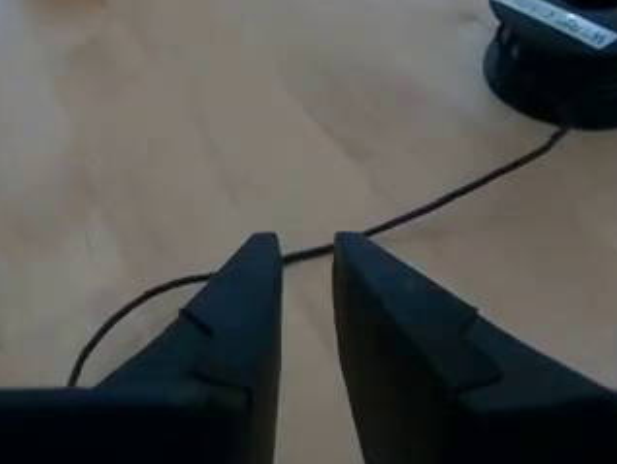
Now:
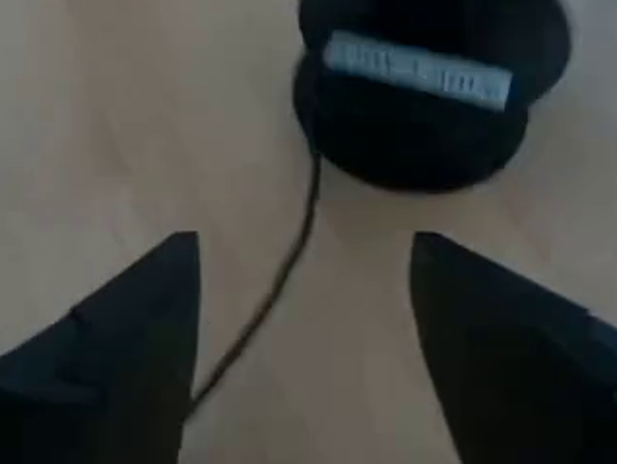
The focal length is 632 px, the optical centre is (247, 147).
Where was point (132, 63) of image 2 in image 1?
[107, 131]
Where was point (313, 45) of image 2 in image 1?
moved
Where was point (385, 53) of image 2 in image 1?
moved
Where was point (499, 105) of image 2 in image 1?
moved
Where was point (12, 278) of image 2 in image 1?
[20, 283]
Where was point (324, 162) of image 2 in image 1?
moved
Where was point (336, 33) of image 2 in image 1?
moved
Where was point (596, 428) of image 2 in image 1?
on the gripper
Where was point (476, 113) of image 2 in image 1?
moved
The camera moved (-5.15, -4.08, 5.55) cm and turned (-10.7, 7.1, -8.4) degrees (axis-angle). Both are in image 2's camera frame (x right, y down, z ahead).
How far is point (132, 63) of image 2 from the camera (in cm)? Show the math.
Match in image 1: (107, 131)
Lens distortion: small
Corrected for the turn = (107, 131) rotated by (10.7, -7.1, 8.4) degrees = (30, -19)
Parallax in x = 30 - 132 = -102 px
Pixels from centre = 30 - 247 = -217 px
Depth = (focal length * move right - pixels from centre * move ahead) / parallax = (632 * (-5.15) - (-217) * 5.55) / (-102) = (-3254.8 - (-1204.35)) / (-102) = -2050.45 / (-102) = 20.1 cm
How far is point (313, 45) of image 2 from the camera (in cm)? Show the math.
Match in image 1: it moved, so can't triangulate
Estimated depth: about 16.8 cm
